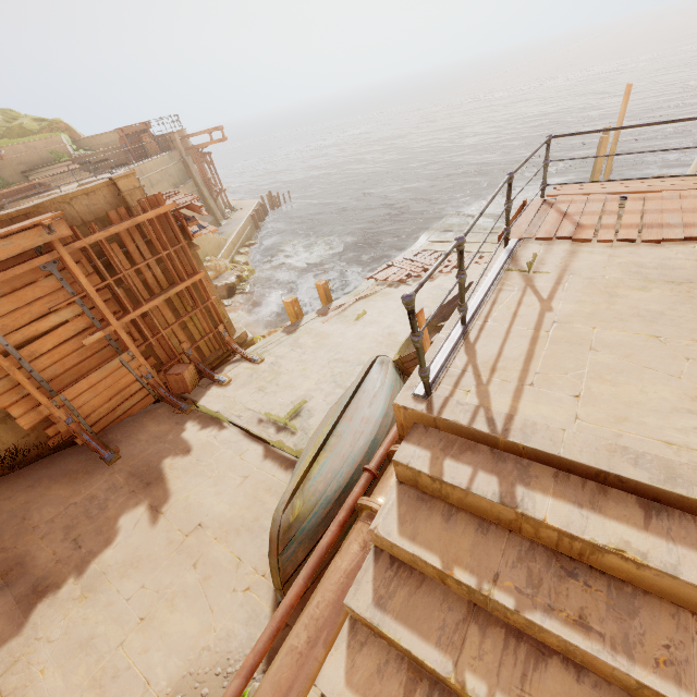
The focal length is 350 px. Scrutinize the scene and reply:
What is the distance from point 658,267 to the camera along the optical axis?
385cm

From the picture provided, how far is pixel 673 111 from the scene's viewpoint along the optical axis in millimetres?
37031

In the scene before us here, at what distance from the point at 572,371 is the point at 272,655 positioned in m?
4.93

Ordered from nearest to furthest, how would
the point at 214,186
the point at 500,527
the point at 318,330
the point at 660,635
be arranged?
the point at 660,635 → the point at 500,527 → the point at 318,330 → the point at 214,186

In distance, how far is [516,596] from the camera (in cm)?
219

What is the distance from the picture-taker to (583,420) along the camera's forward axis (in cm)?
256

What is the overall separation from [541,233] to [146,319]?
9.09 meters

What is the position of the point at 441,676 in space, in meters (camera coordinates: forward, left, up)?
(2.19, -0.59, -2.06)

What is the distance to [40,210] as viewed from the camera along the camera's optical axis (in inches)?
283

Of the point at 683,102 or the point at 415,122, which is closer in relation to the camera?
the point at 683,102

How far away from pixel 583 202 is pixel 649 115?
48.9 metres

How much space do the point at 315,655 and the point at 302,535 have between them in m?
1.48

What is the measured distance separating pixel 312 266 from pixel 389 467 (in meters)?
19.6

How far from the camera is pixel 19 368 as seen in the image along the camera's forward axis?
720 centimetres

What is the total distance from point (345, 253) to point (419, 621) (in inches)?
934

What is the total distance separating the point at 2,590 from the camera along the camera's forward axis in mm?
5539

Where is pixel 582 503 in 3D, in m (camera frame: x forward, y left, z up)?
(2.27, -1.52, -1.01)

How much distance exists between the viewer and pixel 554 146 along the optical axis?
36.1 metres

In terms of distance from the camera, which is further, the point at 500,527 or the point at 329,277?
the point at 329,277

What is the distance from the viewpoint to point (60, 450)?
8.01 m

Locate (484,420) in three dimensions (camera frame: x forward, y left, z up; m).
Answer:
(2.74, -1.06, -0.57)

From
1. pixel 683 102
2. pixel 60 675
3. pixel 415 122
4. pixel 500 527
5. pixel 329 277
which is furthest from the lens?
pixel 415 122

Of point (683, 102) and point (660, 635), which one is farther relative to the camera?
point (683, 102)
